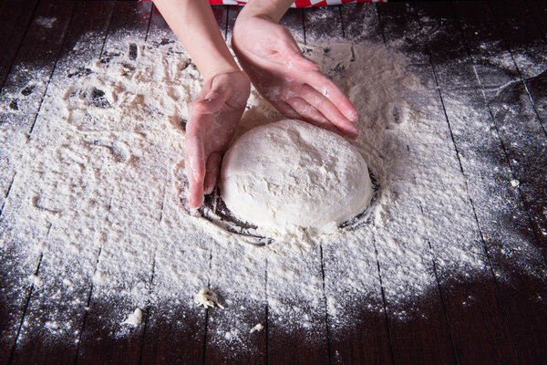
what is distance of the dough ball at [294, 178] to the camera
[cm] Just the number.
91.5
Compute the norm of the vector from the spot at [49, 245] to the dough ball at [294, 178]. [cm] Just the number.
31.7
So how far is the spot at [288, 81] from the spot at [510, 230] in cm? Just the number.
35.5
